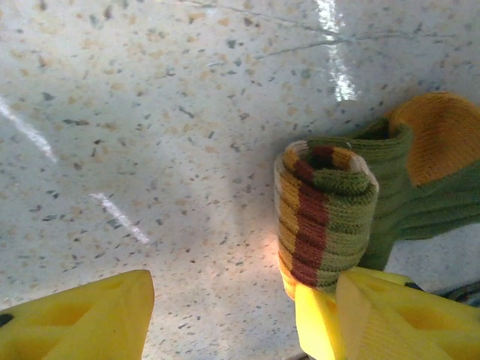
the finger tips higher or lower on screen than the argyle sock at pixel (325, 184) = lower
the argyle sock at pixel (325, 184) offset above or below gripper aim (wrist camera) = up: 26 mm
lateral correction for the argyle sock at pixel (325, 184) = right: 28 mm
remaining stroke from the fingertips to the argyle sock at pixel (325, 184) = 21 mm
